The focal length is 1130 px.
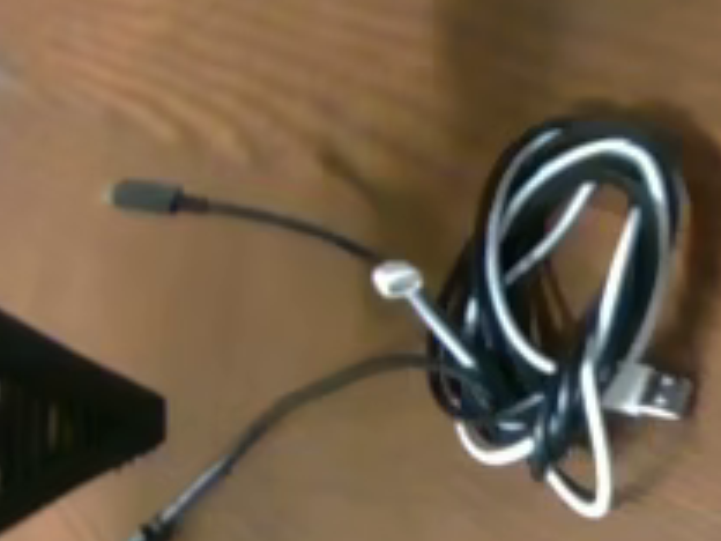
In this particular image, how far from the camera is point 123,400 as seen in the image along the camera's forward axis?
0.34 metres

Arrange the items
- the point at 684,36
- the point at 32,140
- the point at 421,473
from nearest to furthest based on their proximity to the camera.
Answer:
the point at 684,36, the point at 421,473, the point at 32,140

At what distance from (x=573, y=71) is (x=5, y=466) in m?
0.20

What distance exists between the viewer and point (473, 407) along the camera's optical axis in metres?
0.34

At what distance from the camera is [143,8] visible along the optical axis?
59.4 cm

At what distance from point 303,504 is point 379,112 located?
5.72 inches

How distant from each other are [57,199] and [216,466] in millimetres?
214

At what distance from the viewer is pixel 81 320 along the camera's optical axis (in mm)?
567

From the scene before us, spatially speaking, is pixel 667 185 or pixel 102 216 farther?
pixel 102 216

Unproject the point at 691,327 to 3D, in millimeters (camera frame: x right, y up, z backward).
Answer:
(91, -15, -301)

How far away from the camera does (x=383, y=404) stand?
39.4cm

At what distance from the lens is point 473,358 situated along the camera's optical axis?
1.108 ft

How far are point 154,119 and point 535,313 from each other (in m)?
0.27

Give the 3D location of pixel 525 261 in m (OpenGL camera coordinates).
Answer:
(0.051, 0.003, -0.345)

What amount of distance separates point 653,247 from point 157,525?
0.858ft

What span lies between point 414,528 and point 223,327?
5.62 inches

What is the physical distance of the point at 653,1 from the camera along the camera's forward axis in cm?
34.0

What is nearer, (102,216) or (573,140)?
(573,140)

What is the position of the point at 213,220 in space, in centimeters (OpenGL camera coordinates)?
(-5.7, 2.0, -50.1)

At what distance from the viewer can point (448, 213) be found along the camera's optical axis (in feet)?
1.28

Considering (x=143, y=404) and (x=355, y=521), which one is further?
(x=355, y=521)

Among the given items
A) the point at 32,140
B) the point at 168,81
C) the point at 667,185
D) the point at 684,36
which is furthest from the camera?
the point at 32,140

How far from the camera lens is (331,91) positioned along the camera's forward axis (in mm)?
459
